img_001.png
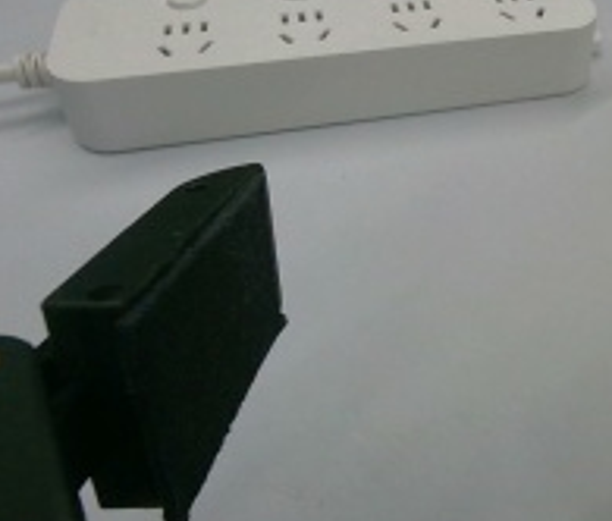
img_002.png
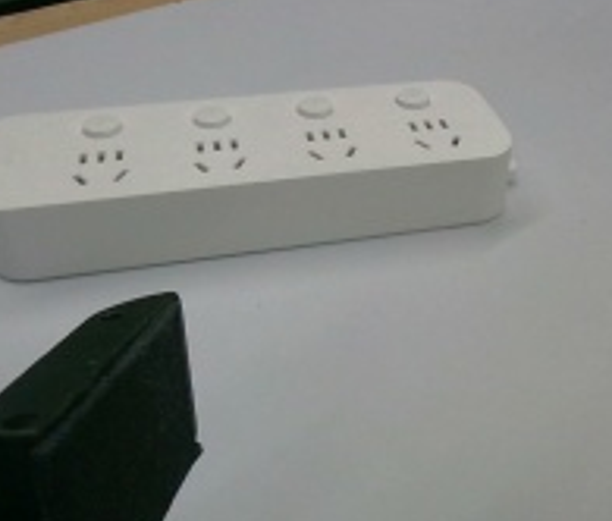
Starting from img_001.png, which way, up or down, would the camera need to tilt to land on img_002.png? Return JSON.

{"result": "up"}

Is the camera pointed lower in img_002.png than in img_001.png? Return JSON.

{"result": "no"}

